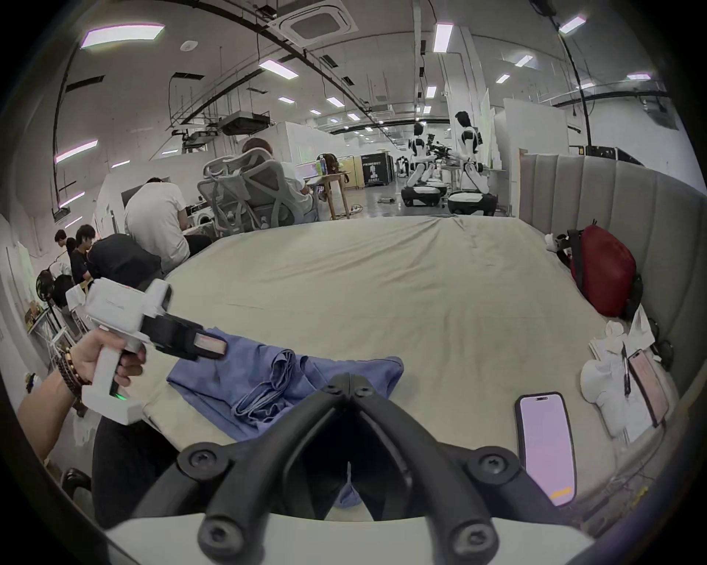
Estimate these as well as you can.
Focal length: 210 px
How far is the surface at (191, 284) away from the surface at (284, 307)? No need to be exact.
56cm
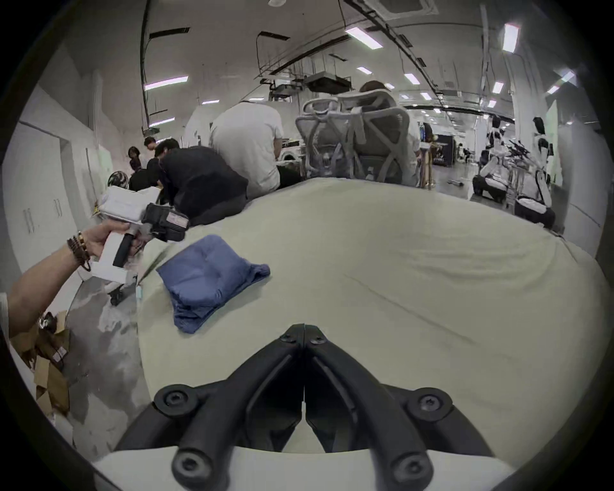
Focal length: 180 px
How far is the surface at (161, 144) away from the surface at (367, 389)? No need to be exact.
250cm
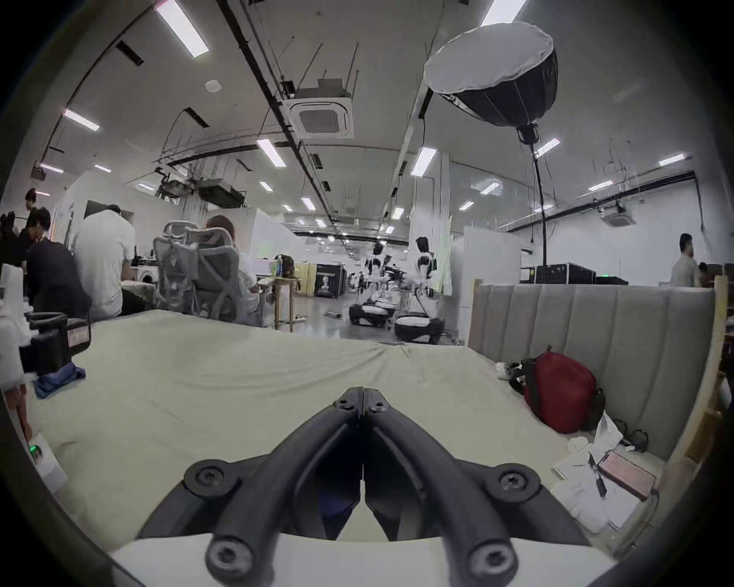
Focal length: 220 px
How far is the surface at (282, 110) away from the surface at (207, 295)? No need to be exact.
398cm
